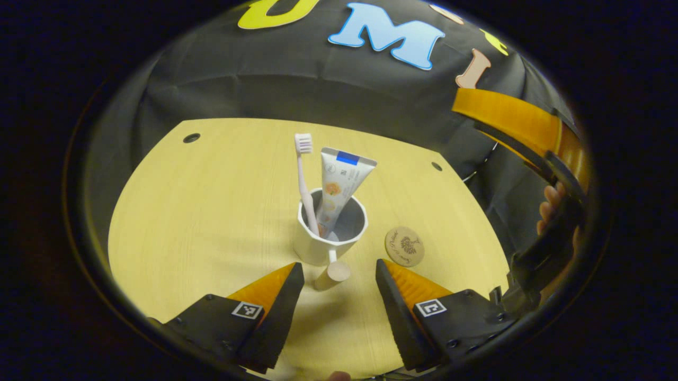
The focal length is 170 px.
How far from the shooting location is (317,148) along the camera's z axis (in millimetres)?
465

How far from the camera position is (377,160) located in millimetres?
509

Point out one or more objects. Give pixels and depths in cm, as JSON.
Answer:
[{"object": "wooden handle", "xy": [331, 273], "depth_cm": 14.7}, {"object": "toothpaste tube", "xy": [339, 184], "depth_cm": 15.8}, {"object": "white cup", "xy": [323, 246], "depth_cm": 17.3}, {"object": "yellow desktop", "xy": [211, 212], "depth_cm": 24.5}, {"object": "round wooden coaster", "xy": [404, 246], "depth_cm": 31.6}, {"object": "toothbrush", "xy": [303, 179], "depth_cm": 17.2}]

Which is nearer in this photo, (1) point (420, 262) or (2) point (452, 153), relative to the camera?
(1) point (420, 262)

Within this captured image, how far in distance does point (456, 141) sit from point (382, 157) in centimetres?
45.4

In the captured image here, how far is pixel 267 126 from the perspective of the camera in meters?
0.490

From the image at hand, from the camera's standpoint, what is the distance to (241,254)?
0.721 ft

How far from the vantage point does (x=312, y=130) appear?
1.754ft

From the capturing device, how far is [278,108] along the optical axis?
514 millimetres

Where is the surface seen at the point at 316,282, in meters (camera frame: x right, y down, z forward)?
(-0.031, 0.135, 0.204)

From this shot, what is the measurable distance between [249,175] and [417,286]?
0.363m

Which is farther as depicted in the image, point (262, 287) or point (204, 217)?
point (204, 217)

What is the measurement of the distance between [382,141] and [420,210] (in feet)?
1.211

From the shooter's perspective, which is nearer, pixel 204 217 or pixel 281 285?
pixel 281 285

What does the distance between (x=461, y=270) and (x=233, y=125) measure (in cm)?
84.6

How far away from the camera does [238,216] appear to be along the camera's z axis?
0.260m

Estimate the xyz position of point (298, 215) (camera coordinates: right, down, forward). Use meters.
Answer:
(-0.043, 0.023, 0.175)

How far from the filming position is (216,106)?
433mm
